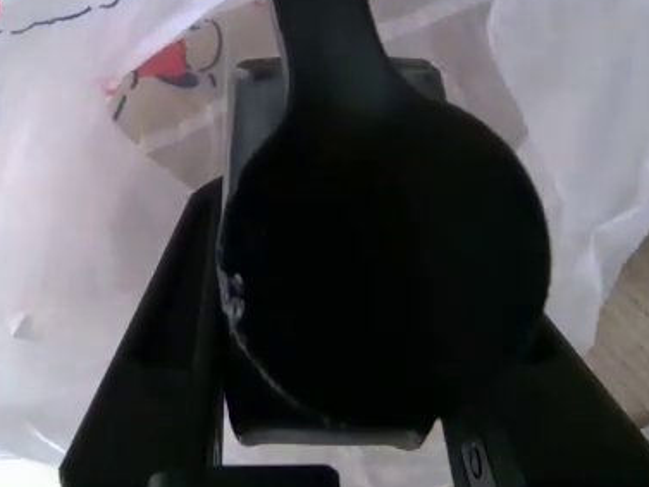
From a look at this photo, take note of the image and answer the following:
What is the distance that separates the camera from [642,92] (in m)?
0.17

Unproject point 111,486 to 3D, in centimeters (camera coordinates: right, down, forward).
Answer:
(-2.6, 2.9, 6.6)

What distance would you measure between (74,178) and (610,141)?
20.5 cm

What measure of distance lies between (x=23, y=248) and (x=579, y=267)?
0.687 feet

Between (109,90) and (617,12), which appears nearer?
(617,12)

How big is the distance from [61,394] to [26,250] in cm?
6.7

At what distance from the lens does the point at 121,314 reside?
244 millimetres

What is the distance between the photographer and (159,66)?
274 millimetres

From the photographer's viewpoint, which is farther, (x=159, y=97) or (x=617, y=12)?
(x=159, y=97)

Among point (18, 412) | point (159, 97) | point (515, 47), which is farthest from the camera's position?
point (159, 97)

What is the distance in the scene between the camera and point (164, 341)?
0.09m

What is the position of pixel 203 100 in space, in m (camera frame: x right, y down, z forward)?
(-0.060, -0.071, 0.272)

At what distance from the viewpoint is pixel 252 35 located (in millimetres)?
264

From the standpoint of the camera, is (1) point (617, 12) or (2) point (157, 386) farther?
(1) point (617, 12)

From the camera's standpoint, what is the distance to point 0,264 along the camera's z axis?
0.707ft

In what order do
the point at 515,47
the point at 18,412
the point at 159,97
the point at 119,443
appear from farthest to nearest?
the point at 159,97, the point at 515,47, the point at 18,412, the point at 119,443

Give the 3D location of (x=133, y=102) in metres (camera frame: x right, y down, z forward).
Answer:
(-0.096, -0.071, 0.271)

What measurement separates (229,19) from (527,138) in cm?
14.8

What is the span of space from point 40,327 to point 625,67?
23.0 cm

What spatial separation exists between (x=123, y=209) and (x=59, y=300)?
2.05 inches

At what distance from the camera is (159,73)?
0.27m

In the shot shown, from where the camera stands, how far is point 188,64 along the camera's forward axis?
27.2cm

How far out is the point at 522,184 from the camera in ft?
0.23
